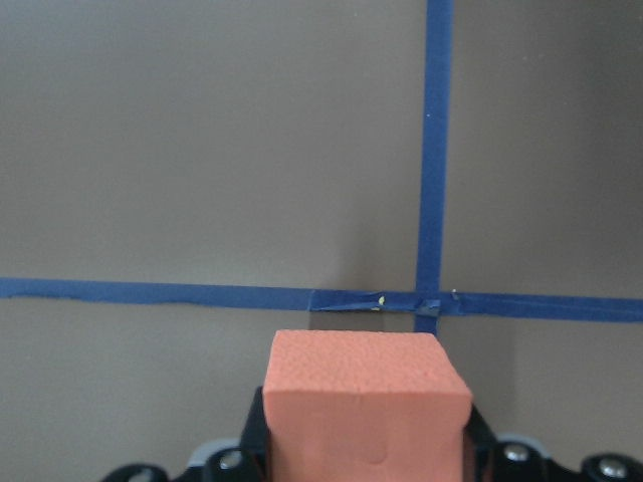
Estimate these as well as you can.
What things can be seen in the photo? A pinkish block, blue tape, a grey surface and black gripper parts.
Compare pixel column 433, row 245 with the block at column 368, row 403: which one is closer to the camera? block at column 368, row 403
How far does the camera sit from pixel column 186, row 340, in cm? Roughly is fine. 22
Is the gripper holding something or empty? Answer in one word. Holding
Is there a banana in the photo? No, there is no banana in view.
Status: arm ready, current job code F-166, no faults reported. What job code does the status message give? F-166
